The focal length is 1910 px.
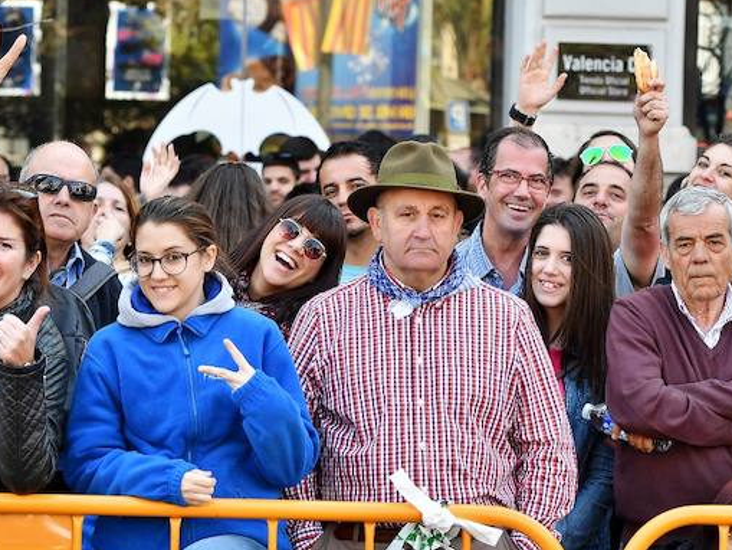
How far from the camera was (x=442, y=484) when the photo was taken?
582cm

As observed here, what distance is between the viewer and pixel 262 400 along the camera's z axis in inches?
212

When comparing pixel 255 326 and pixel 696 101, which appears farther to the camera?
pixel 696 101

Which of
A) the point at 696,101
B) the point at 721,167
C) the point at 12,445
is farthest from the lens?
the point at 696,101

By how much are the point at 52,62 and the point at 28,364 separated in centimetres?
853

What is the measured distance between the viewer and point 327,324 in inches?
240

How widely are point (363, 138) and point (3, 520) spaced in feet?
15.2

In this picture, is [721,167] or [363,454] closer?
[363,454]

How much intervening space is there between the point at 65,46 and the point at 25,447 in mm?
8580

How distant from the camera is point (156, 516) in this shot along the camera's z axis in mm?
5522

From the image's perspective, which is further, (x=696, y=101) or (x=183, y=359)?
(x=696, y=101)

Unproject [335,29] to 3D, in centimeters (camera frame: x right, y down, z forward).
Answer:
(-22, -177, 1385)

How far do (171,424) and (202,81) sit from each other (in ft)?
27.1

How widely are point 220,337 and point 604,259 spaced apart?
1.81 meters

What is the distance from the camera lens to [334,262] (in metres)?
7.05

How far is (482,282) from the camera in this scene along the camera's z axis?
242 inches

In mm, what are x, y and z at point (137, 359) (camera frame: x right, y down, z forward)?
(-681, 250, 5660)

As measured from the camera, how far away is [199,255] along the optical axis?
18.9 ft

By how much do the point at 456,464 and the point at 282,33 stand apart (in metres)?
8.35

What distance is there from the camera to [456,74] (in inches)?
545

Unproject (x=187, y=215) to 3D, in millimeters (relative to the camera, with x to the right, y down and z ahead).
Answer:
(-540, -181, 5768)

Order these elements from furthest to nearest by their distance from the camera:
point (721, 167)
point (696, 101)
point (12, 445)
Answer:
1. point (696, 101)
2. point (721, 167)
3. point (12, 445)

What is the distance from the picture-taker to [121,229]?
27.4 feet
